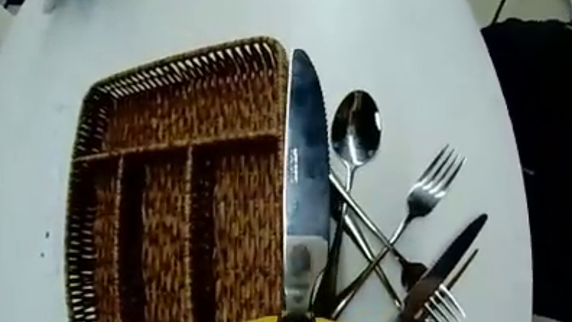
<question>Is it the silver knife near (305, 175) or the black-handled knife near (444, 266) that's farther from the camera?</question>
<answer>The black-handled knife.</answer>
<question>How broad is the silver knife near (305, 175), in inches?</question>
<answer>0.6 in.</answer>
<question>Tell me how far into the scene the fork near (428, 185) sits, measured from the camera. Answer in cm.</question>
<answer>25.1 cm.</answer>
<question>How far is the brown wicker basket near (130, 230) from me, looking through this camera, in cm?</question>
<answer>26.9 cm.</answer>
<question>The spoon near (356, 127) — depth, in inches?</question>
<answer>10.2 in.</answer>
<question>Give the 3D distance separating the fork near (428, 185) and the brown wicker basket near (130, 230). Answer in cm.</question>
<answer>28.7 cm.</answer>
